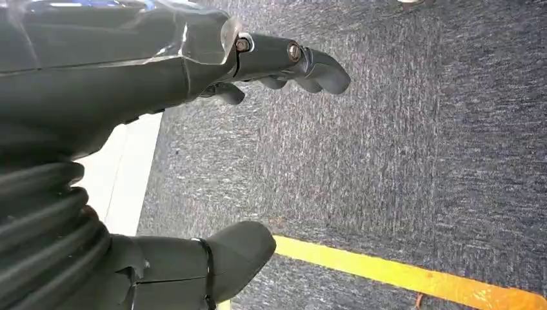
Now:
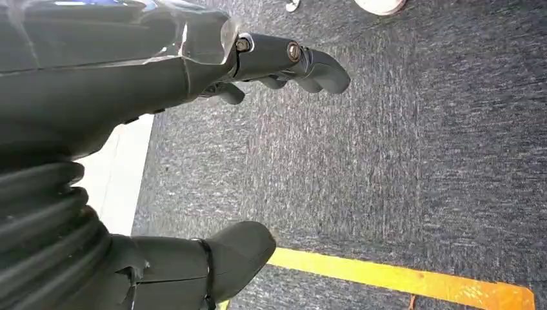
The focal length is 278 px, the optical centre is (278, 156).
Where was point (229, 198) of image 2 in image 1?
[238, 185]
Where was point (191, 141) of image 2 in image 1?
[202, 125]
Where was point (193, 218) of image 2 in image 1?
[202, 203]
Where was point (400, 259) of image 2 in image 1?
[409, 257]
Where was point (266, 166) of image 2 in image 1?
[276, 155]
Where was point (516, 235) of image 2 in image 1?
[534, 241]
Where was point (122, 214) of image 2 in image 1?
[132, 196]
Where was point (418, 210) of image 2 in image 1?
[432, 209]
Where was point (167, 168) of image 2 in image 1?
[177, 152]
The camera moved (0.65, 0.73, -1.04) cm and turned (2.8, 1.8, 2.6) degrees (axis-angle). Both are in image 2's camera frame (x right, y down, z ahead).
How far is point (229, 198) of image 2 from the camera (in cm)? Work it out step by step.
In image 1: (238, 185)
Lens distortion: small
With the camera's turn undone = (238, 185) rotated by (-2.8, -1.8, -2.6) degrees = (230, 201)
Disparity in y = 201 - 198 = 3 px, too small to triangulate
Estimated depth: about 83.7 cm
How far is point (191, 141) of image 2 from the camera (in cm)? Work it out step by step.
In image 1: (202, 125)
Lens distortion: small
With the camera's turn undone = (202, 125) rotated by (-2.8, -1.8, -2.6) degrees = (192, 142)
Disparity in x = 192 - 191 = 1 px, too small to triangulate
Estimated depth: about 100.2 cm
